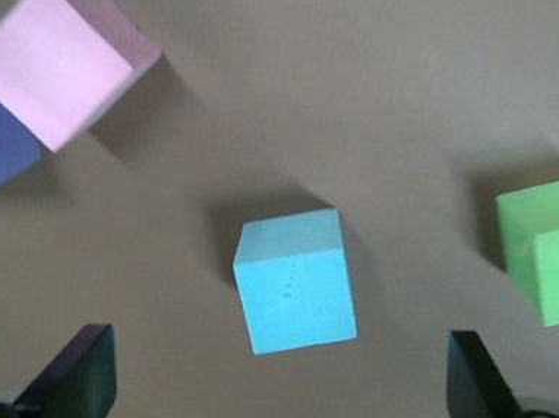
**Is the light blue block at column 296, row 281 beyond where the jaws end up after a 4 in advance along their pointing direction? Yes or no?**
Yes.

